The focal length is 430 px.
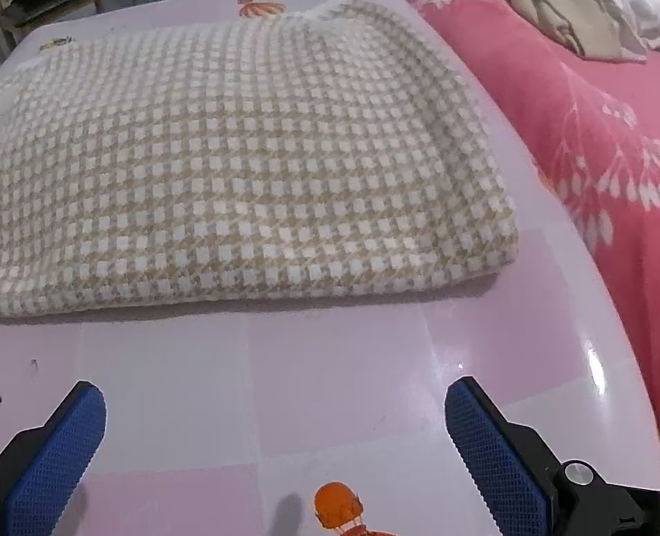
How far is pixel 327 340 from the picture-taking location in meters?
0.21

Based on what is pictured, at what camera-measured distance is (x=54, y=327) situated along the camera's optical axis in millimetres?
204

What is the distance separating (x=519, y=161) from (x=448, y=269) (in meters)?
0.12

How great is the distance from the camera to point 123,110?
227 mm

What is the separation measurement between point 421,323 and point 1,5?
1.44m

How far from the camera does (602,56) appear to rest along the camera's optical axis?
1.136 feet

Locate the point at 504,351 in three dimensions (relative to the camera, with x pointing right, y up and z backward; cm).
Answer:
(9.0, -4.2, -19.8)

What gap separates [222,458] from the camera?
0.18 m

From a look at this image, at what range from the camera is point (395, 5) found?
1.368ft

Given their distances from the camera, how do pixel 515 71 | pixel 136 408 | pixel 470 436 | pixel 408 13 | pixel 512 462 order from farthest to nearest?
pixel 408 13
pixel 515 71
pixel 136 408
pixel 470 436
pixel 512 462

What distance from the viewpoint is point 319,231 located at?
225mm

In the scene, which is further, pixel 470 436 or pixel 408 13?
pixel 408 13

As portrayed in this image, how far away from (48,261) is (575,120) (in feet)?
1.24

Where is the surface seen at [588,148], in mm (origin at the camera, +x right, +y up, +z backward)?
(192, 86, -257)

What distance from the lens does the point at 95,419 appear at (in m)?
0.09

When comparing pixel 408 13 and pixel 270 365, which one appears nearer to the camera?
pixel 270 365

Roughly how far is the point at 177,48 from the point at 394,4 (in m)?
0.28
